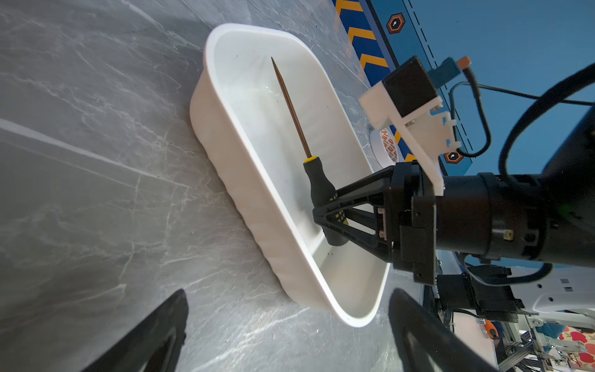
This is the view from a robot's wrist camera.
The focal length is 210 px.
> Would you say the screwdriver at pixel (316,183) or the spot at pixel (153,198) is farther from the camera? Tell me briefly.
That's the screwdriver at pixel (316,183).
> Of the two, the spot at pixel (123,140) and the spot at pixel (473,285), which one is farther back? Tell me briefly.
The spot at pixel (473,285) is the more distant one.
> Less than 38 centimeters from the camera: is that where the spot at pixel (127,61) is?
yep
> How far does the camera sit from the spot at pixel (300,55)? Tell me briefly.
23.0 centimeters from the camera.
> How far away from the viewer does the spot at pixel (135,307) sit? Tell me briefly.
12.3 centimeters from the camera.
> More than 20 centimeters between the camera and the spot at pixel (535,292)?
yep
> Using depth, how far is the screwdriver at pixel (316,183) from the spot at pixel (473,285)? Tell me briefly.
Estimated: 42.6 centimeters.
